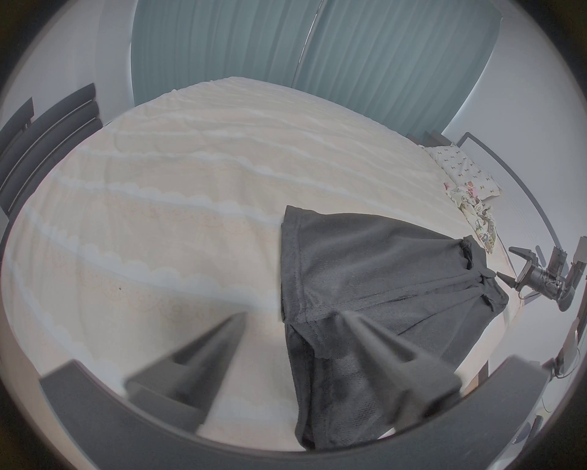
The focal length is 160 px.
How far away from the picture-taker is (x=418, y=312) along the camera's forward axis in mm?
134

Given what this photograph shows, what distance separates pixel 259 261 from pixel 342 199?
148 mm

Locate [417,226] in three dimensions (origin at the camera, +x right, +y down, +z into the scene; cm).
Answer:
(20.1, -1.3, 21.7)

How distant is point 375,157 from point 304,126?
0.661 feet

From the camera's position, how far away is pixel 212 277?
10.7 cm

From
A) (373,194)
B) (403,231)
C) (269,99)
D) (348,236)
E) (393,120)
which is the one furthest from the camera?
(393,120)

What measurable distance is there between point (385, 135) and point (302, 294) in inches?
37.53

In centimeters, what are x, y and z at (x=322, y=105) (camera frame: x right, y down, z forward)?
(14.9, -66.1, 66.3)

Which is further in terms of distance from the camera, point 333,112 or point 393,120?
point 393,120

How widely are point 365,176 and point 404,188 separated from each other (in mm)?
132

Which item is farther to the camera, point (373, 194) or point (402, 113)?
point (402, 113)

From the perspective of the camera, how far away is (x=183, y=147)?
0.607 ft

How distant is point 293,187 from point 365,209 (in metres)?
0.109

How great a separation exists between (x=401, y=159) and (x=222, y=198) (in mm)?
613

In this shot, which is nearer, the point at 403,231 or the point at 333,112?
the point at 403,231

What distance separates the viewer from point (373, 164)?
330 millimetres

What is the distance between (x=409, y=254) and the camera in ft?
0.567

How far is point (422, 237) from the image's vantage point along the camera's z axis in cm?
20.4

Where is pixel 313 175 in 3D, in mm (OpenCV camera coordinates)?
(31, -88, 224)

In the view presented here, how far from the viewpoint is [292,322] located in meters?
0.107

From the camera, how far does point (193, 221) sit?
5.03 inches

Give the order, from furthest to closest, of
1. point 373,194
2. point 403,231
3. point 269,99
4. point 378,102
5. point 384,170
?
point 378,102 → point 269,99 → point 384,170 → point 373,194 → point 403,231

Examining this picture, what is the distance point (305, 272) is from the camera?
12.5cm
